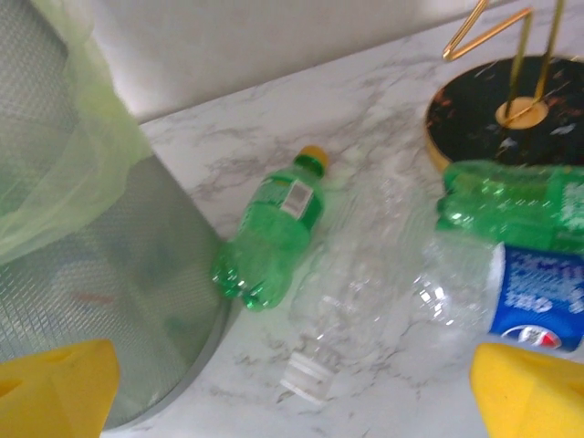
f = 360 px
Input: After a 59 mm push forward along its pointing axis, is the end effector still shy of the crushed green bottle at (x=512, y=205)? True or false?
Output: true
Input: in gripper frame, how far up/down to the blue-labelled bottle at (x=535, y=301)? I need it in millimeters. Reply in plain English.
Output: The gripper should go 46 mm down.
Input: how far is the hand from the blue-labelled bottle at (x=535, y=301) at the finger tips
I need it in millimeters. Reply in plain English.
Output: Close to 162 mm.
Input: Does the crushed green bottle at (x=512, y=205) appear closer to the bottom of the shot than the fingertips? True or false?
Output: False.
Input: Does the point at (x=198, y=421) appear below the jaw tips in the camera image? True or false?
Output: True.
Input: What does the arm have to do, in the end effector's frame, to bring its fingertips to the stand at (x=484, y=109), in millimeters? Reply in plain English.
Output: Shift 166 mm right, 31 mm up and 258 mm forward.
